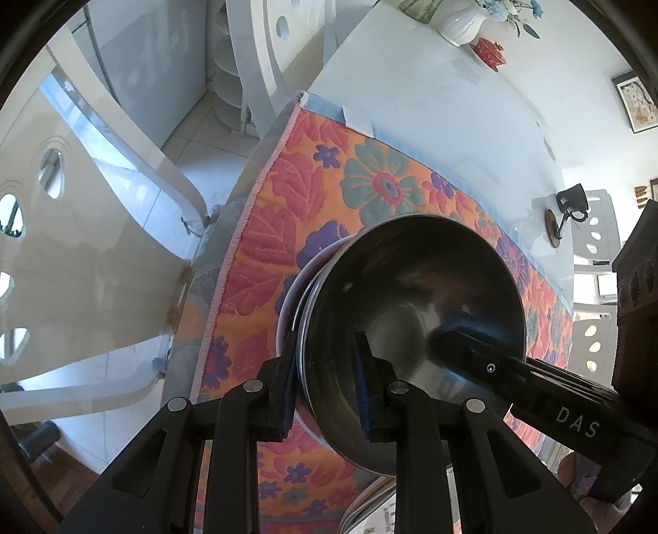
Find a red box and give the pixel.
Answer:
[489, 51]

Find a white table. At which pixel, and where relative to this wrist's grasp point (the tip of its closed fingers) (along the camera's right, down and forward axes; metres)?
(432,95), offset (0.168, -0.319, 0.171)

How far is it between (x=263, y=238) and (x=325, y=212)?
0.06 m

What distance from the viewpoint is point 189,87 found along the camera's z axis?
28.11 inches

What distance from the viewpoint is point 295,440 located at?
0.18 metres

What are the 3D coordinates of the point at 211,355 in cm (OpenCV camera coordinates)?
(-8.5, 6.0, 16.6)

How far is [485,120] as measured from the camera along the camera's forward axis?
348 millimetres

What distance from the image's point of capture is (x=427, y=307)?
0.15 m

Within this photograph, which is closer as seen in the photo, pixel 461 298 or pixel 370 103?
pixel 461 298

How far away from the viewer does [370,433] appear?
6.5cm

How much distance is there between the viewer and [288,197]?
198 millimetres

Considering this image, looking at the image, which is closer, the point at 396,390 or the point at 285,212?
the point at 396,390

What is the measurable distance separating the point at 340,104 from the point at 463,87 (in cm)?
33.5

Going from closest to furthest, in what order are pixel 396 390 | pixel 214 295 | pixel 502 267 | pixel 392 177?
pixel 396 390 → pixel 502 267 → pixel 214 295 → pixel 392 177

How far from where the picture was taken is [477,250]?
0.12m

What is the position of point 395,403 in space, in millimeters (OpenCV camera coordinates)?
(22, 41, 71)

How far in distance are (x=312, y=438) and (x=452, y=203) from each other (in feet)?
0.95

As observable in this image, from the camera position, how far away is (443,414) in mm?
65

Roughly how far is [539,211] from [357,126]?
1.432ft

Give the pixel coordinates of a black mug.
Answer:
(571, 199)

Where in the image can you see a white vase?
[462, 22]
